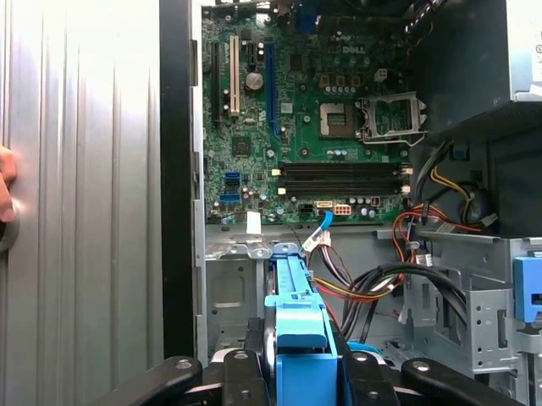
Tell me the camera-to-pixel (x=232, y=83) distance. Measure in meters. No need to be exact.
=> That's 0.37 m.
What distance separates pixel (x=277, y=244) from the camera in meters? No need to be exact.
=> Somewhere near 0.25 m.
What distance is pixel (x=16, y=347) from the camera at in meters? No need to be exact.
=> Maybe 0.37 m.
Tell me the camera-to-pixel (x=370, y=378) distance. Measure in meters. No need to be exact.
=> About 0.10 m.
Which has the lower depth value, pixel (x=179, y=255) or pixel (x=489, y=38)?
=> Closer: pixel (x=179, y=255)
